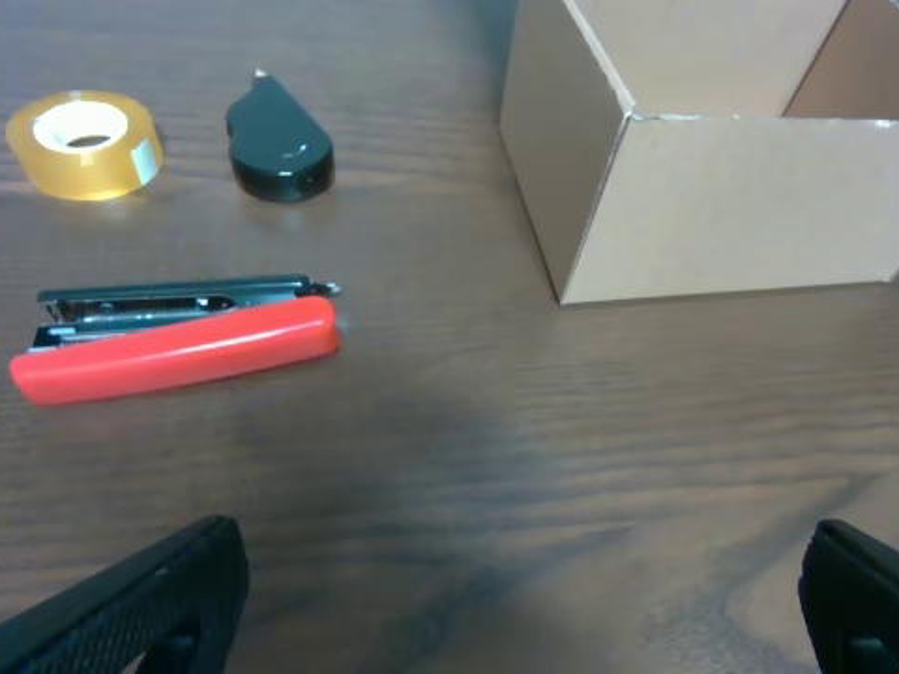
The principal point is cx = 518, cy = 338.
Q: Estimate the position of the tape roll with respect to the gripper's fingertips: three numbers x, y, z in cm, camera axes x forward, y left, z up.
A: (17.3, 19.3, 12.0)
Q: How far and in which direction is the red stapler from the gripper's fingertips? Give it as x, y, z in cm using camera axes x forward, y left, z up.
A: (11.3, 12.0, 3.1)
